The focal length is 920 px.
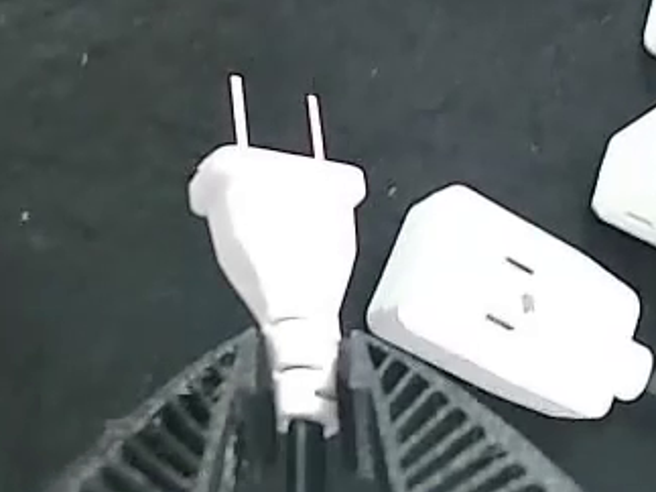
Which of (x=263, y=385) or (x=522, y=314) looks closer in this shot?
(x=263, y=385)

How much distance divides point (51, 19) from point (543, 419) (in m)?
0.127

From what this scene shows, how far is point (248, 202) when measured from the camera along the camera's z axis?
4.93 inches

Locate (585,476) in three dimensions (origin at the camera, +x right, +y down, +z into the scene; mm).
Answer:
(54, 48, 191)

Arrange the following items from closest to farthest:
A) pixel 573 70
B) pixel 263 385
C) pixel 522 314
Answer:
pixel 263 385, pixel 522 314, pixel 573 70

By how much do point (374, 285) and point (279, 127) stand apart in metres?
0.038

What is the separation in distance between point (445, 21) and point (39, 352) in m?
0.108

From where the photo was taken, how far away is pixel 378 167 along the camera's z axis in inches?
7.54

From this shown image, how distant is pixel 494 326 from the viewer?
17.2 centimetres

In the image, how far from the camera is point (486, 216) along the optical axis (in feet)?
0.575

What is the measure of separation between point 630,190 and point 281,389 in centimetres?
10.2

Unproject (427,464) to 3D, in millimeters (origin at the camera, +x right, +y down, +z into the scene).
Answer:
(11, 23, 97)

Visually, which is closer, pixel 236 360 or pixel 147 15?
pixel 236 360

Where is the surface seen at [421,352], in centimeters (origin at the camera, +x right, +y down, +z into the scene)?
(1.8, 2.1, 17.9)

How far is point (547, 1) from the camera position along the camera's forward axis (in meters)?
0.209

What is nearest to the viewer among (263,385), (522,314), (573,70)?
(263,385)

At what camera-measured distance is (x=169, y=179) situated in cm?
18.0

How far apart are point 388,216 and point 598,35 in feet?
0.224

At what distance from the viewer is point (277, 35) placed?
0.626 feet

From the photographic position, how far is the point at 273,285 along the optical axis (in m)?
0.123

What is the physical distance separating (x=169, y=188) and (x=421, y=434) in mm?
94

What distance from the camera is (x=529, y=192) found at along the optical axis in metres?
0.199

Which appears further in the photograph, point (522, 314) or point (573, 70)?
point (573, 70)
